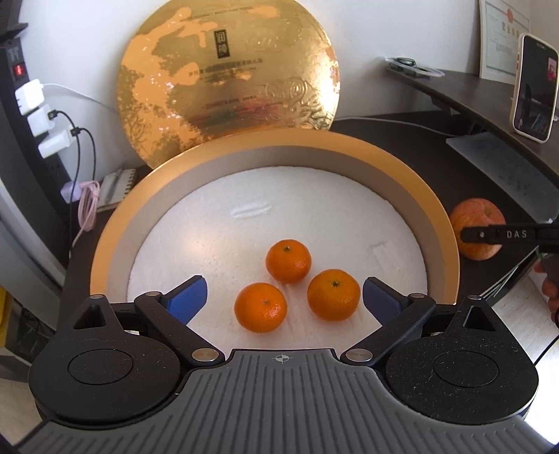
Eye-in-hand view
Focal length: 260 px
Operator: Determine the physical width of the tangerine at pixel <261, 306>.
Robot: 0.044 m
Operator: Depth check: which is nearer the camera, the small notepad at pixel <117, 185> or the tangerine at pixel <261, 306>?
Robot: the tangerine
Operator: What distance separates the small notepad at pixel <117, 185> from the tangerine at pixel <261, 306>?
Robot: 0.391 m
